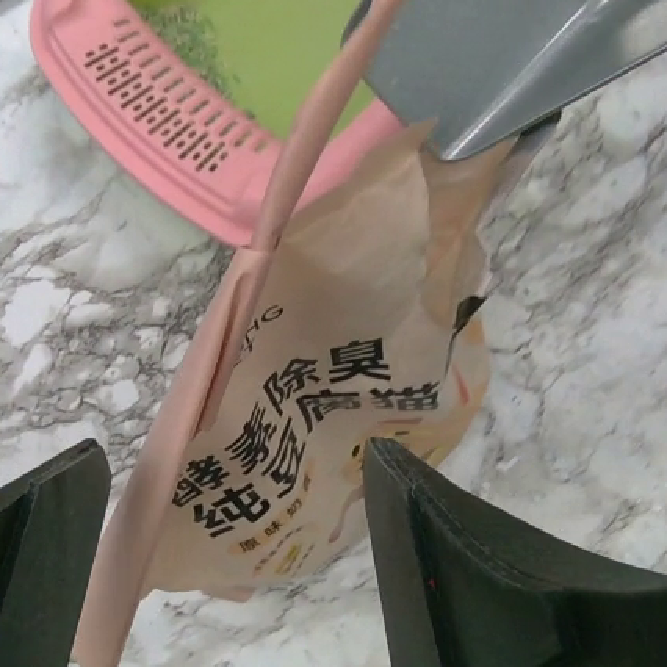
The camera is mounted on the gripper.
Q: From the camera's view, if a tape measure were pulled out from the gripper to reach the grey metal scoop seen at <486, 63>, which way would it extend, left or right?
A: right
Q: To back away from the litter box seen at <201, 140>, should the gripper move toward the right or left side of the image?
A: right
Q: Imagine arms parked at each side of the frame. Which arm, right or left, would need to stretch less to reach the litter box seen at <201, 140>?
A: left
